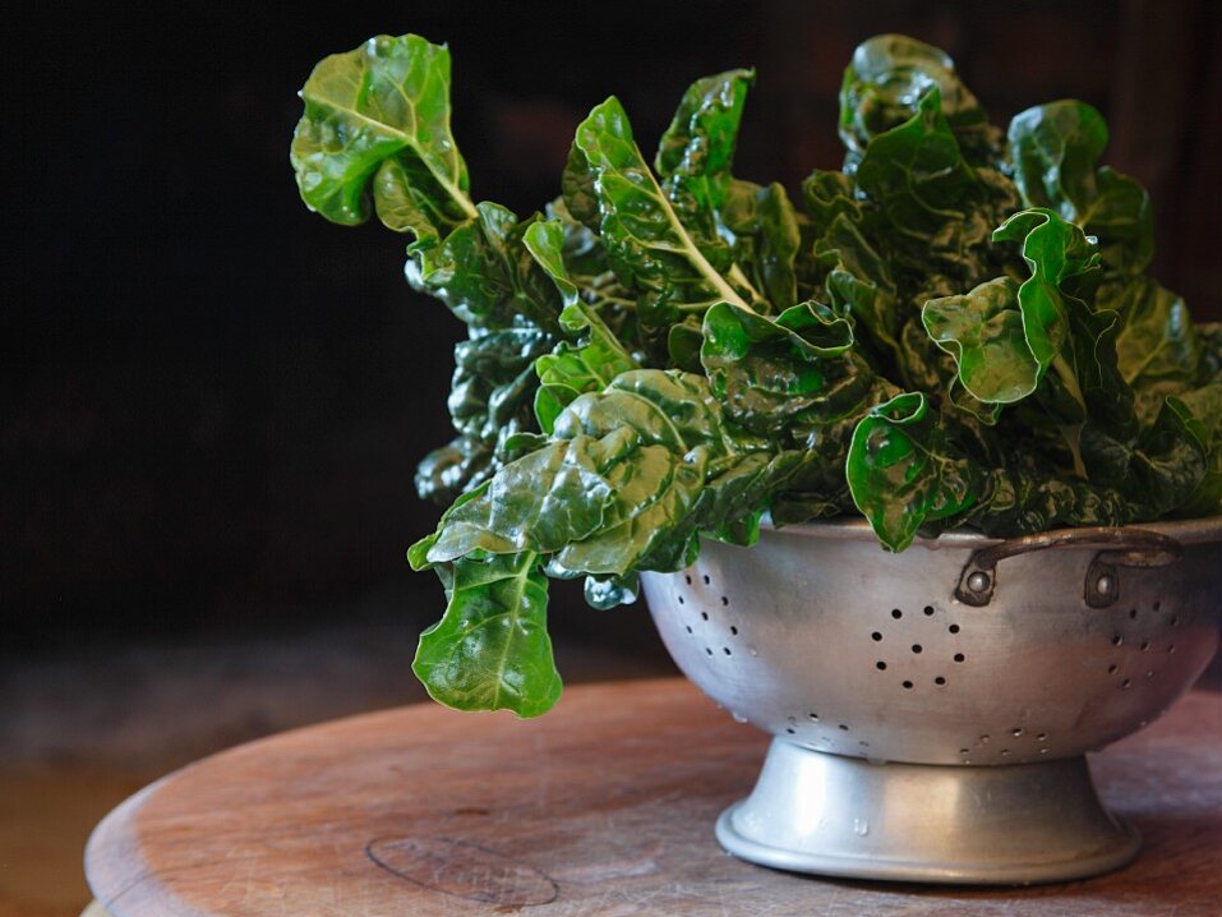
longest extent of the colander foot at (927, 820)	6.5 in
